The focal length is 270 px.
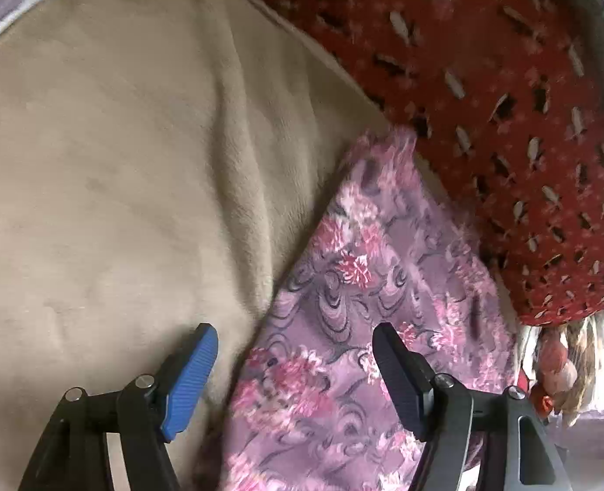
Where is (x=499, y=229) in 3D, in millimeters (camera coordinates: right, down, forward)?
(254, -24, 281)

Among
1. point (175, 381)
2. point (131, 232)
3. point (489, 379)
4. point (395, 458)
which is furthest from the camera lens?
point (489, 379)

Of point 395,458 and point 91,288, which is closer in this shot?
point 91,288

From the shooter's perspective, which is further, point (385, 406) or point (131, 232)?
point (385, 406)

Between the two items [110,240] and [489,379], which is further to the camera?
[489,379]

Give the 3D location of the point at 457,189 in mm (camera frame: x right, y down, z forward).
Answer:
(183, -68, 276)

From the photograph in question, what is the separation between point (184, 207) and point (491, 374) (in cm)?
41.9

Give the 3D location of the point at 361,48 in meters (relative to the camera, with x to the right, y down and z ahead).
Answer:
(0.055, -0.183, 0.197)

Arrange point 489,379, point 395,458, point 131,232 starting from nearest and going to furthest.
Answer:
point 131,232 < point 395,458 < point 489,379

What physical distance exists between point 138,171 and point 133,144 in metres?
0.01

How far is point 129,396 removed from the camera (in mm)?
60

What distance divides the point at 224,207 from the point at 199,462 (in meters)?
0.14

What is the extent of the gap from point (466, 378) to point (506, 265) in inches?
7.44

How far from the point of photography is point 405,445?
0.16 metres

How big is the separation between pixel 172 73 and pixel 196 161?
61mm

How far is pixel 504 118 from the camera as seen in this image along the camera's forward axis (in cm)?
17.7

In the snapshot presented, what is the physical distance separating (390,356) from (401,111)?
239mm

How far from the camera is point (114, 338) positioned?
0.09 meters

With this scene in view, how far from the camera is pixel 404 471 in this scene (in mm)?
150

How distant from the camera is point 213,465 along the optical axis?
4.03 inches

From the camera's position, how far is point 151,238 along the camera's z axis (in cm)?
11.1

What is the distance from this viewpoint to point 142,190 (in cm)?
11.0

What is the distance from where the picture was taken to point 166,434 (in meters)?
0.06
